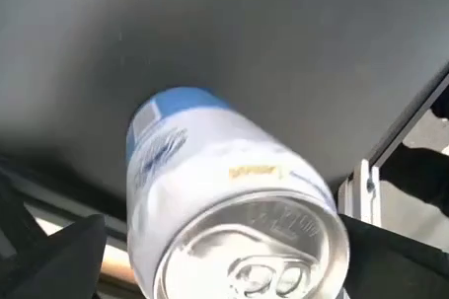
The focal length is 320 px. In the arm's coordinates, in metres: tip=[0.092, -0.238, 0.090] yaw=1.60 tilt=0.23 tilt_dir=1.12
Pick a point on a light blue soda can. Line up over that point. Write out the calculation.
Light blue soda can: at (226, 244)
Where the gripper would land: (213, 229)
Offset right in the picture: about -0.004 m
Offset up in the picture: about 0.012 m, ignoring height (the point only appears below the landing spot because of the viewpoint)
Picture right, in the arm's axes = (cos(yaw), sin(yaw)) = (cos(1.60), sin(1.60)) = (-0.029, 1.000)
Picture up, in the arm's axes = (-sin(yaw), cos(yaw)) = (-1.000, -0.029)
Move = offset right * picture right + offset up * picture up = -0.004 * (-0.029, 1.000) + 0.012 * (-1.000, -0.029) = (-0.012, -0.004) m
New position = tip + move = (0.092, -0.238) + (-0.012, -0.004) = (0.080, -0.242) m
Length of the move = sqrt((-0.012)^2 + (-0.004)^2) = 0.013 m
Already lined up (within 0.02 m)? 0.013 < 0.02, so yes
